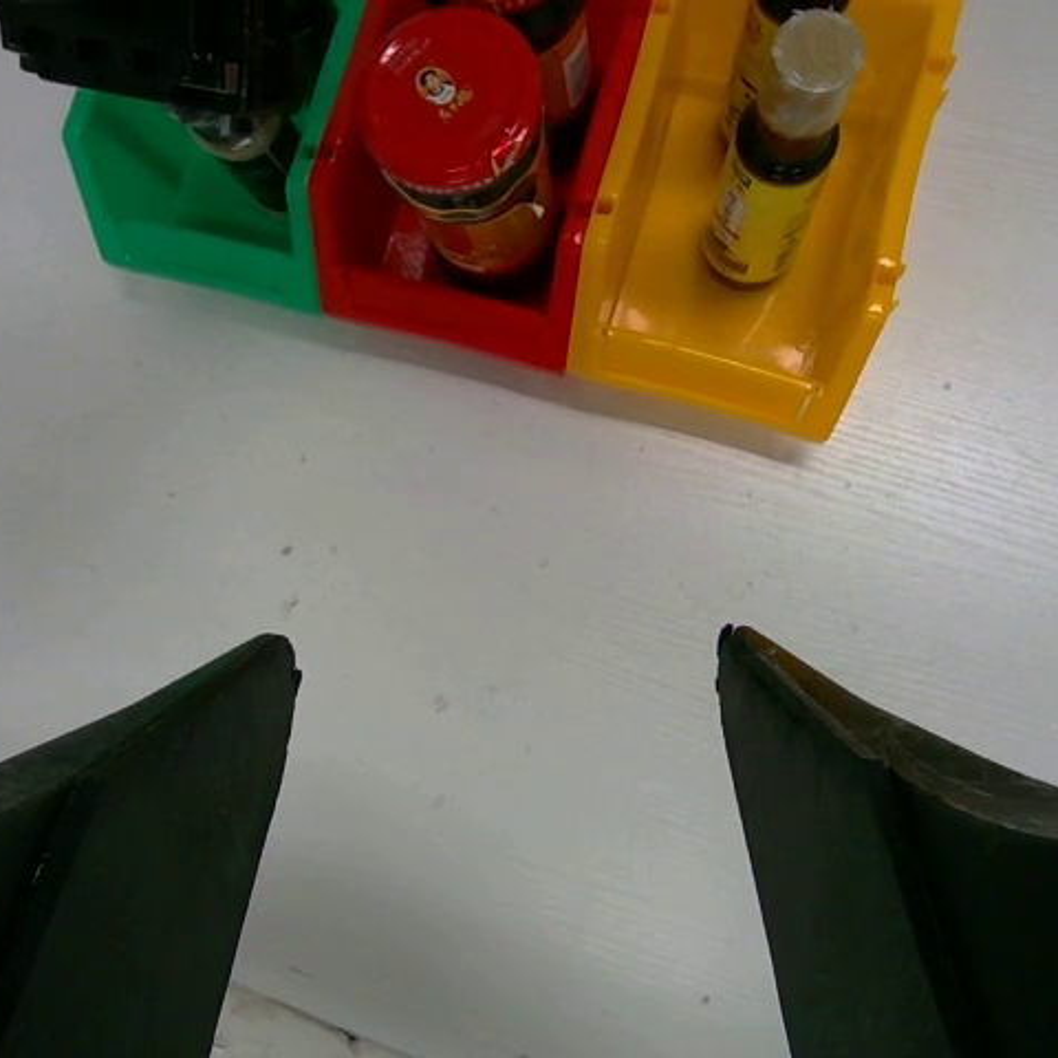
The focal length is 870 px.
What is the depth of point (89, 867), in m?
0.081
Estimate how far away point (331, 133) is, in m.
0.364
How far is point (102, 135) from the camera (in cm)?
39.5
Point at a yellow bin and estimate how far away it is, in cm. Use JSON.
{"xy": [759, 336], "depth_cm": 40.7}
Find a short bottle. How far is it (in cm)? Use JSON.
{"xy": [783, 148], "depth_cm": 29.6}
